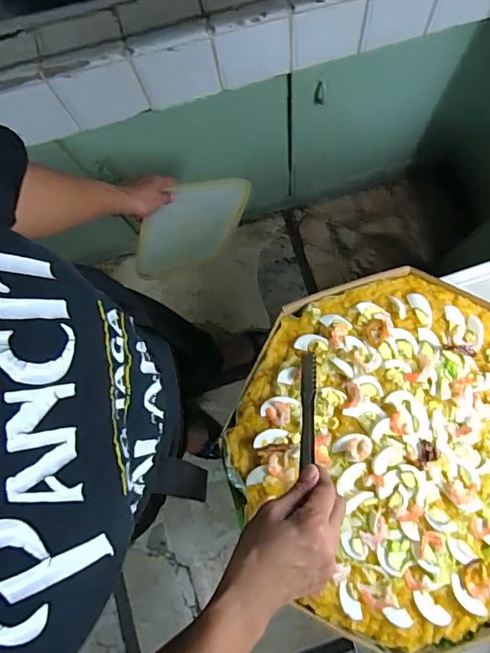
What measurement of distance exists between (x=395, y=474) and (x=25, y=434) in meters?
0.405

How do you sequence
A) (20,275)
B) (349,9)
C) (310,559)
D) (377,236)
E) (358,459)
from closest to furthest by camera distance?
(20,275) < (310,559) < (358,459) < (349,9) < (377,236)

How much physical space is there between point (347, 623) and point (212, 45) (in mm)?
723

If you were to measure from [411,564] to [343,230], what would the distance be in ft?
3.310

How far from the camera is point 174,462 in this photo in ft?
1.452

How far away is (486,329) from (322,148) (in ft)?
2.424

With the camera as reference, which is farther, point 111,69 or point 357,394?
point 111,69

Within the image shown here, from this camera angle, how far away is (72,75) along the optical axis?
0.593 metres

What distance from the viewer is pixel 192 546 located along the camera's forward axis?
126.0 cm

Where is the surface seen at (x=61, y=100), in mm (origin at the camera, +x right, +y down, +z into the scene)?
(-249, -320, 633)

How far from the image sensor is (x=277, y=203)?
4.389ft

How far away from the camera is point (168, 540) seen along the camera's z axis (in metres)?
1.266

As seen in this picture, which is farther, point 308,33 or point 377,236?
point 377,236

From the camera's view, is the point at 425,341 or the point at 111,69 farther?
the point at 111,69

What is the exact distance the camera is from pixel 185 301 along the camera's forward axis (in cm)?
134.0

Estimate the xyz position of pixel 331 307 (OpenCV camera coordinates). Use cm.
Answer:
(11.2, -2.7, 55.9)

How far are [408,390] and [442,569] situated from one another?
0.632 feet

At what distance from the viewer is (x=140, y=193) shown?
617 mm

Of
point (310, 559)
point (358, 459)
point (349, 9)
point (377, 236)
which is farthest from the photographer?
point (377, 236)

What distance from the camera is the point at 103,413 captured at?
0.289 m

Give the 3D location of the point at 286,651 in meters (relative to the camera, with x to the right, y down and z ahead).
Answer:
(0.114, 0.787, 1.178)

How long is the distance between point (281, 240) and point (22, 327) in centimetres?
115.2

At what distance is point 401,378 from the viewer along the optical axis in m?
0.531
